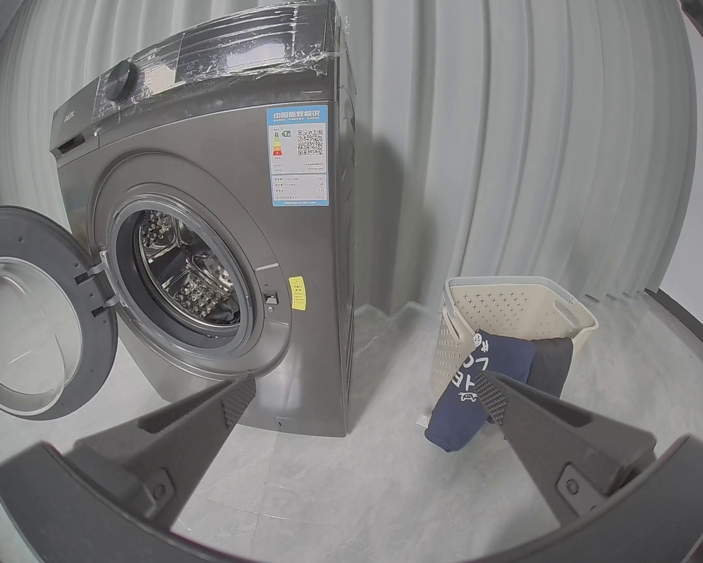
measured depth of the spot at (x=265, y=415):
21 in
the spot at (x=496, y=325) depth (from camera):
27 in
the spot at (x=268, y=128) camera distance:
8 in
depth reading for the spot at (x=364, y=59):
22 in
